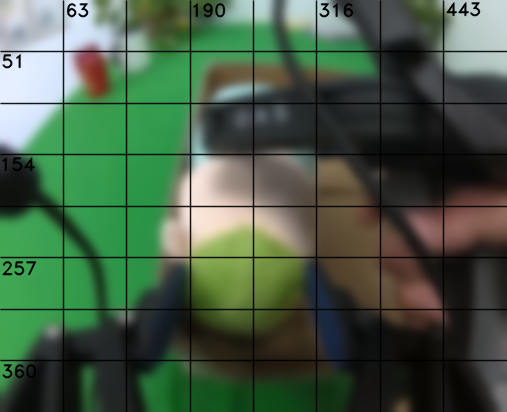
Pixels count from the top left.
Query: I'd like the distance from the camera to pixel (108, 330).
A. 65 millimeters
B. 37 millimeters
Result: A
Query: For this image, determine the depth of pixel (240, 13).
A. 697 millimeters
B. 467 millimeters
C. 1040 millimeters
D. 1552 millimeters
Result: A
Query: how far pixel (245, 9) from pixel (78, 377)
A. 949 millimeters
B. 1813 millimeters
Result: A
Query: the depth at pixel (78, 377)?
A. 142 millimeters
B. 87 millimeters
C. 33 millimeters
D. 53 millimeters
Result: D
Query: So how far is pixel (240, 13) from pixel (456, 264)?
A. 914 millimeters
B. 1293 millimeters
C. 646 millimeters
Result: A
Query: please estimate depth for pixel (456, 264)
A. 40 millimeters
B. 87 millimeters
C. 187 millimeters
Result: B
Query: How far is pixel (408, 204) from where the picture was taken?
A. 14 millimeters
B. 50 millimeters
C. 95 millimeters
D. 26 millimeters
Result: C
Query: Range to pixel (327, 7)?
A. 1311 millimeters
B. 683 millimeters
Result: B
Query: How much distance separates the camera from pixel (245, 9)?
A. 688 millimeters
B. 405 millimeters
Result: A
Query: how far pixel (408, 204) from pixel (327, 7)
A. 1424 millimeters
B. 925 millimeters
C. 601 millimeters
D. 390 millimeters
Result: B
